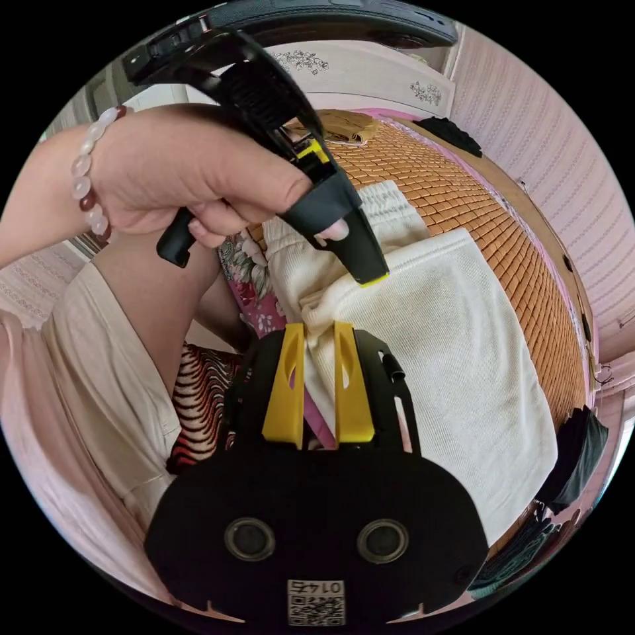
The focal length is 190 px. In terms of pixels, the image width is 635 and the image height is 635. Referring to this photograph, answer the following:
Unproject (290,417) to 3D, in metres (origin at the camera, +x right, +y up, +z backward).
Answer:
(-0.011, -0.035, -0.064)

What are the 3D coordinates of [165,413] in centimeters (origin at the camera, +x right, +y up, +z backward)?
(-17.7, -10.1, -15.4)

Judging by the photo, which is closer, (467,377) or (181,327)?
(467,377)

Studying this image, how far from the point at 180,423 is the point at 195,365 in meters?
0.08

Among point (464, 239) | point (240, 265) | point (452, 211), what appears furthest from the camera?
point (452, 211)

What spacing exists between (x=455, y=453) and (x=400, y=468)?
0.616 feet

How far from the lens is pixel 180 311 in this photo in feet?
0.70

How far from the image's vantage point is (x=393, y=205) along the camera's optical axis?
0.650 feet

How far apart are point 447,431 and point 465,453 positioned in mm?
46

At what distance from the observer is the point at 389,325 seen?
16.3 centimetres

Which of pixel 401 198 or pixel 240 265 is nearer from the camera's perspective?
pixel 401 198

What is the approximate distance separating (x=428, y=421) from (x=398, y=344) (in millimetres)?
88

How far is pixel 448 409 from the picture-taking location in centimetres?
15.6

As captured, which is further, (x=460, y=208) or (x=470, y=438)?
(x=460, y=208)

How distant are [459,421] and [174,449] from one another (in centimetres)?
34.4

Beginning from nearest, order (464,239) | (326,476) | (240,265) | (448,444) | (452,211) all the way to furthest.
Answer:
(326,476), (448,444), (464,239), (240,265), (452,211)

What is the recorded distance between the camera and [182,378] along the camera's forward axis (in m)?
0.20

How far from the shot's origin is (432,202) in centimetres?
32.3

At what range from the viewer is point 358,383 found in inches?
3.06

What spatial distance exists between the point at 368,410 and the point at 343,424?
1.1 cm

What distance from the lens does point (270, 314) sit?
0.24 metres

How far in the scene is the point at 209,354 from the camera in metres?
0.27

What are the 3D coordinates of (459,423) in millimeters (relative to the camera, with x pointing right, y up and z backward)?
(152, -108, -152)
